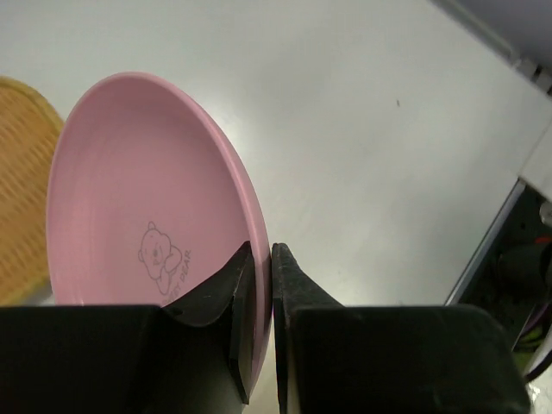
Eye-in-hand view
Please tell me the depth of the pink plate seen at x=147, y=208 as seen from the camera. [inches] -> 7.0 in
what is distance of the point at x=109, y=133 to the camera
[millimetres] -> 181 mm
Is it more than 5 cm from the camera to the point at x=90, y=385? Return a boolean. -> false
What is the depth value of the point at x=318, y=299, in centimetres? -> 8.3 cm
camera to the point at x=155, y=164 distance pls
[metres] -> 0.170 m
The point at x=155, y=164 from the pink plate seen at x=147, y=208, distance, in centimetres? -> 2.4 cm
